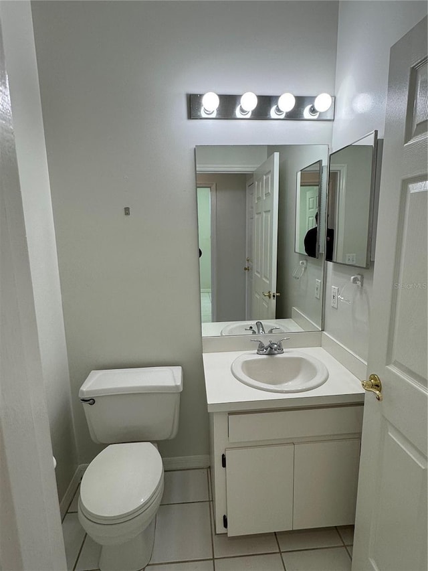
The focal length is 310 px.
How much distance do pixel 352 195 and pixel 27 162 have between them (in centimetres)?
150

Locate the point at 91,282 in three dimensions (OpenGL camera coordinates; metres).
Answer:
(-0.68, 0.02, -1.73)

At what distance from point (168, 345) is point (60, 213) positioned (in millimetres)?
935

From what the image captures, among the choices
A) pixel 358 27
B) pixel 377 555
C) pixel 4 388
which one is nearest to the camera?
pixel 4 388

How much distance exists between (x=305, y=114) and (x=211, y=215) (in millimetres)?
720

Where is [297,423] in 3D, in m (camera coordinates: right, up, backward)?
(0.36, -0.60, -1.34)

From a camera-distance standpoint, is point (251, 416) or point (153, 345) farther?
point (153, 345)

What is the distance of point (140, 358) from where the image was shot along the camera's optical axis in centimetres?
183

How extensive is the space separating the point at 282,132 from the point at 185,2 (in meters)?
0.77

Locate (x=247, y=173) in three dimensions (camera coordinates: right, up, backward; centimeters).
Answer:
(19, 61, -171)

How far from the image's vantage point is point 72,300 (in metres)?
1.74

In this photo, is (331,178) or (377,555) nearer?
(377,555)

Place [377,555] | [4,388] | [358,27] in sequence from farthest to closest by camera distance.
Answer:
[358,27] > [377,555] > [4,388]

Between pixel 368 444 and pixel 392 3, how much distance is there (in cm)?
164

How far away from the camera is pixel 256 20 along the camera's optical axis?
61.3 inches

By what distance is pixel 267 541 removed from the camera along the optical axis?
1506 millimetres

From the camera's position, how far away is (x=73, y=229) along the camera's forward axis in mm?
1669

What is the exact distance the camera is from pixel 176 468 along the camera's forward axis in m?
1.96

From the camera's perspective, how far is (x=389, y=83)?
37.9 inches

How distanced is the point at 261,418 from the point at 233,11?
6.36 ft

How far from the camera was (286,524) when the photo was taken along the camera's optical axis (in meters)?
1.43

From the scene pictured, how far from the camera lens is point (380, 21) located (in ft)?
4.03

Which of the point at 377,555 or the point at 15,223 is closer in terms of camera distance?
the point at 15,223
